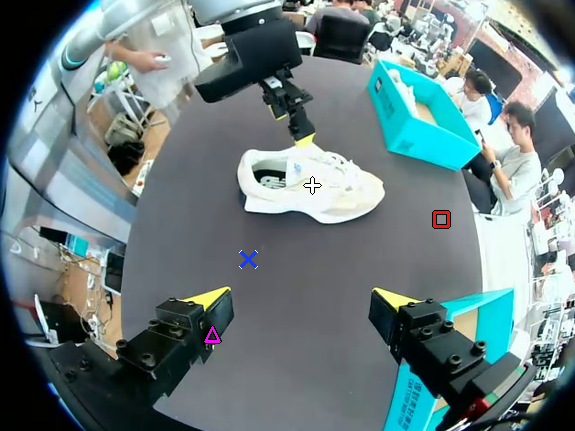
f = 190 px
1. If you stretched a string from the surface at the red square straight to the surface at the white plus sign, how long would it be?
38.3 cm.
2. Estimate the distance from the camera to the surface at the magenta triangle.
7.8 cm.
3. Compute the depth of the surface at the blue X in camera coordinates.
35.1 cm.
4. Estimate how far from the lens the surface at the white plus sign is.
29.5 cm.
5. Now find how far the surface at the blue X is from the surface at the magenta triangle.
27.6 cm.
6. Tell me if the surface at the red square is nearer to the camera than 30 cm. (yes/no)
No.
